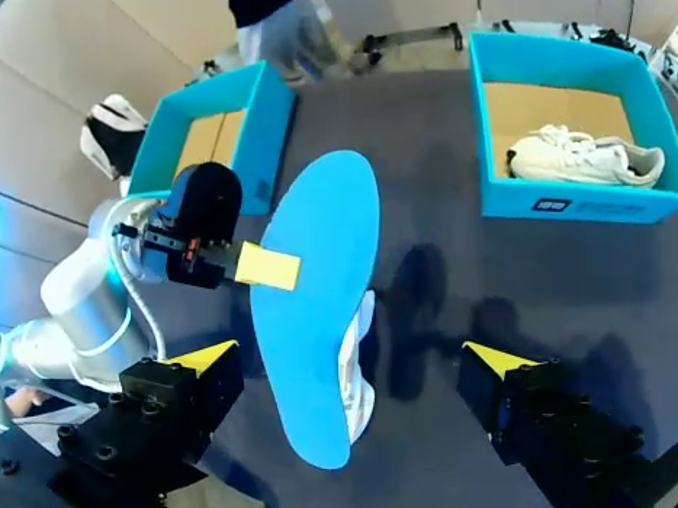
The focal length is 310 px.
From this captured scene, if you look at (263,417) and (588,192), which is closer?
(588,192)

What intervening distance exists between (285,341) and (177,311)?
0.589m

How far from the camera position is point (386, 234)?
1.706 feet

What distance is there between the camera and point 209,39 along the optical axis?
5.930 feet

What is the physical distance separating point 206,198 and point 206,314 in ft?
1.490

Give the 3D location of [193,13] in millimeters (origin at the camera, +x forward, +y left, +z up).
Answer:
(1515, 1085, 1710)

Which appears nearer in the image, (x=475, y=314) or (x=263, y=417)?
(x=475, y=314)

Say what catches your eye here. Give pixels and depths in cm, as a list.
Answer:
- insole (318, 301): 18.8 cm
- shoe (360, 405): 43.0 cm

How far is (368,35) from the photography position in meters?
1.456

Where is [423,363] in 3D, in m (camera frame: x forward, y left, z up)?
(0.458, -0.133, -0.178)

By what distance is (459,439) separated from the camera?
0.408m

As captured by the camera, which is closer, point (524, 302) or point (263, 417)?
point (524, 302)

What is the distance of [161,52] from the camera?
166.6 cm

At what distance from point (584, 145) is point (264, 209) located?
1.938ft

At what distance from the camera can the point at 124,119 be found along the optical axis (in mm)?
1264

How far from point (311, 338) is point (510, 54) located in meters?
0.570

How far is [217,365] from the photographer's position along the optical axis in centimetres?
8.8

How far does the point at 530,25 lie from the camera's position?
1148 millimetres
